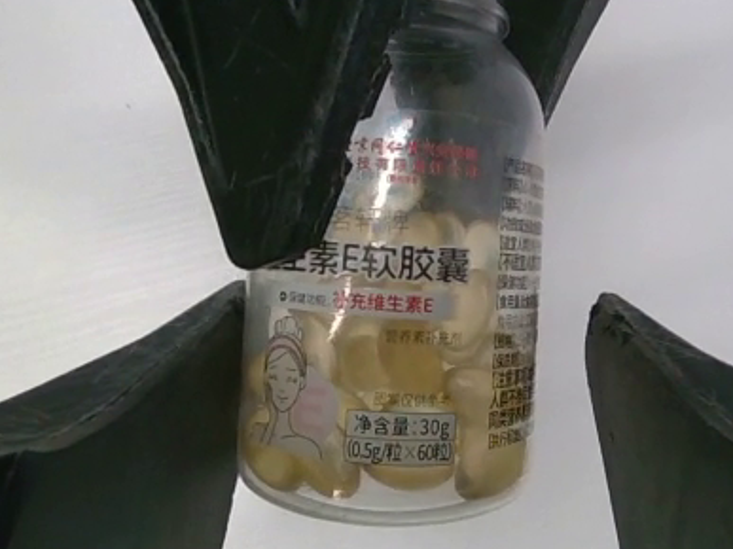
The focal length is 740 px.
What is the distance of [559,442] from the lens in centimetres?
36.2

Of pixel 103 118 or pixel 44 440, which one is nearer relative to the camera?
pixel 44 440

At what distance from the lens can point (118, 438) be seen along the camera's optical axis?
9.0 centimetres

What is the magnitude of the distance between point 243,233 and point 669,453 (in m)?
0.07

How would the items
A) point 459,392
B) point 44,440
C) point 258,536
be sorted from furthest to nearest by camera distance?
1. point 258,536
2. point 459,392
3. point 44,440

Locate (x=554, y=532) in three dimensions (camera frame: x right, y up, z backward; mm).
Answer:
(89, -123, -355)

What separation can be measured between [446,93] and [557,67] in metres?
0.04

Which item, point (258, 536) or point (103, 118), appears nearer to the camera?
point (258, 536)

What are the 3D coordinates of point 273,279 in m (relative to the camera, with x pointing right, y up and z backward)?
(-0.014, -0.001, -0.115)

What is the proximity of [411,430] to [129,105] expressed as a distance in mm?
322

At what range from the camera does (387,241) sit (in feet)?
0.35

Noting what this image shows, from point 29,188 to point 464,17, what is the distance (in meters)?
0.31

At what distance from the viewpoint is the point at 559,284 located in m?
0.38

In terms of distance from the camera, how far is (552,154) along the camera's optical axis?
0.39 meters

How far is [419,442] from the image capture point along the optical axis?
0.351 ft

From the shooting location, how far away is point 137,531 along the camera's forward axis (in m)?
0.10

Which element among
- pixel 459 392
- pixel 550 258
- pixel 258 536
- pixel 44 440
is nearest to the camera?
pixel 44 440

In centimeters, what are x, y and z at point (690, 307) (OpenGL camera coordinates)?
(17.0, -1.8, -37.7)

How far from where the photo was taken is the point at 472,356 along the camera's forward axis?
10.9cm

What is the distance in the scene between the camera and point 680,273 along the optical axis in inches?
14.96

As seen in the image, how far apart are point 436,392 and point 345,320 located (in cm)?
1.7

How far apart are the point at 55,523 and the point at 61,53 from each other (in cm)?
36.0

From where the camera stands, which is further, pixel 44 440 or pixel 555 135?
pixel 555 135
